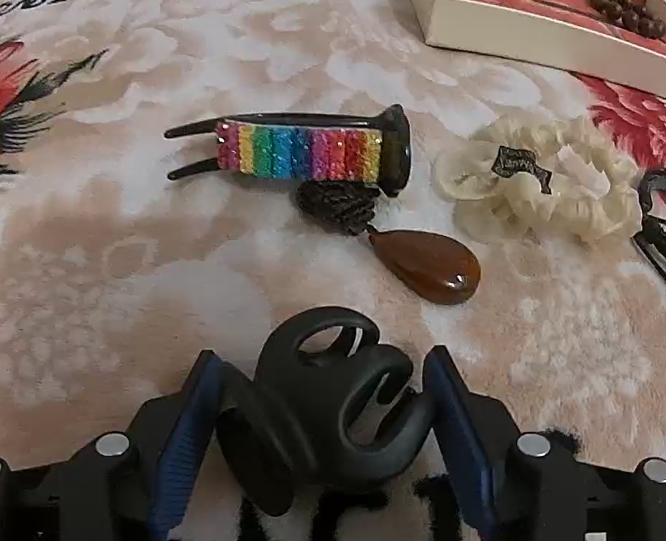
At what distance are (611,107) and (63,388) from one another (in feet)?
1.019

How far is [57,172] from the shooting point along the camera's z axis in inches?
6.49

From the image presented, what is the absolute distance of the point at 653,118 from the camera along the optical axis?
0.741 feet

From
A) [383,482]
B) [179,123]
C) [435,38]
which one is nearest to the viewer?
[383,482]

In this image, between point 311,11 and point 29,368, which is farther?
point 311,11

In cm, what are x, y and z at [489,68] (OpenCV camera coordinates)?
(9.5, -11.9, 23.8)

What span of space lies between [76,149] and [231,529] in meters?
0.167

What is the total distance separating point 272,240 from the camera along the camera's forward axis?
0.156m

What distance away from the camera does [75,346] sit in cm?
12.5

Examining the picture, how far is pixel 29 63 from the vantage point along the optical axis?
8.69 inches

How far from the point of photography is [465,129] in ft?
0.642

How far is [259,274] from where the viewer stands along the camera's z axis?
5.81 inches

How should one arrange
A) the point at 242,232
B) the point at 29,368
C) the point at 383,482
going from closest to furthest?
the point at 383,482 → the point at 29,368 → the point at 242,232

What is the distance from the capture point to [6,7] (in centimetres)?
29.8

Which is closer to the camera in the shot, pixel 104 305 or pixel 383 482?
pixel 383 482

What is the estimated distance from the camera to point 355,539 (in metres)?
0.102

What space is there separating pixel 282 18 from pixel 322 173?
168mm

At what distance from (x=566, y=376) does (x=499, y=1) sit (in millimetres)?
317

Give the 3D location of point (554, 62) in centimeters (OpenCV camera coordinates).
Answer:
(14.6, -13.3, 24.4)

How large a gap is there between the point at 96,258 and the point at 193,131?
0.212ft

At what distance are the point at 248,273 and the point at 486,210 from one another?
92 mm

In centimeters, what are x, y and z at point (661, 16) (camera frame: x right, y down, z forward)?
(38.7, -28.8, 35.3)

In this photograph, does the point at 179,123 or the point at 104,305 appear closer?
the point at 104,305
